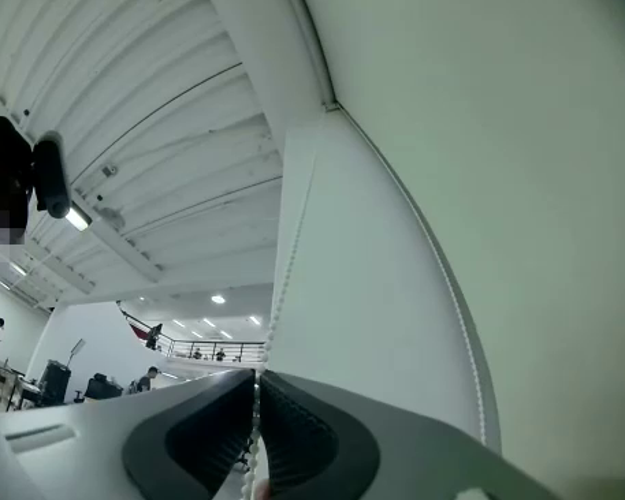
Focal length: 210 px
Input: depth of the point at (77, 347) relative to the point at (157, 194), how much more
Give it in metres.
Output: 0.81
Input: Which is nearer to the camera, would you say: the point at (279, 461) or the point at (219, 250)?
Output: point at (279, 461)
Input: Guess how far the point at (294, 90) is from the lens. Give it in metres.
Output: 0.75
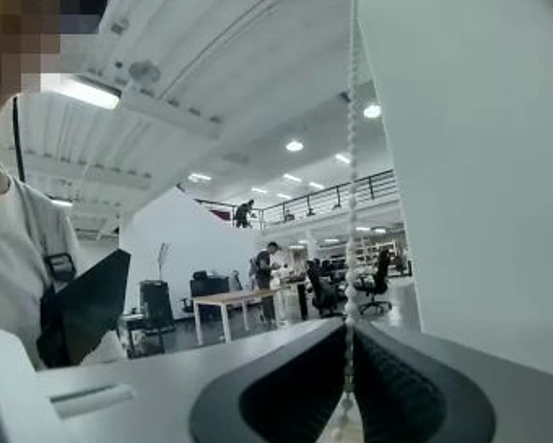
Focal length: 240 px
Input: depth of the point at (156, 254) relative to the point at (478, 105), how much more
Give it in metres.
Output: 4.53
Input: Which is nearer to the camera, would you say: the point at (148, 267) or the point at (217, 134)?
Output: point at (217, 134)
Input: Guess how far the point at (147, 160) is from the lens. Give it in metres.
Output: 3.04
